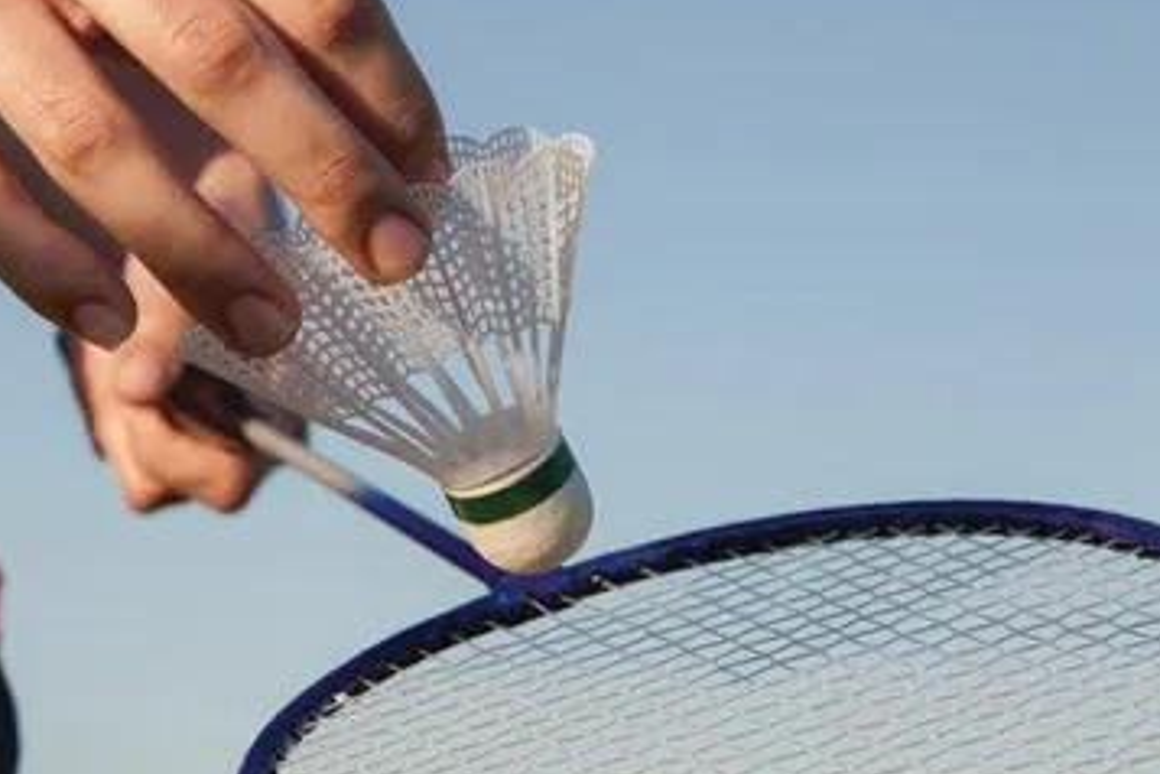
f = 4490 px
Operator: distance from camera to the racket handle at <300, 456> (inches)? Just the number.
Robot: 41.1
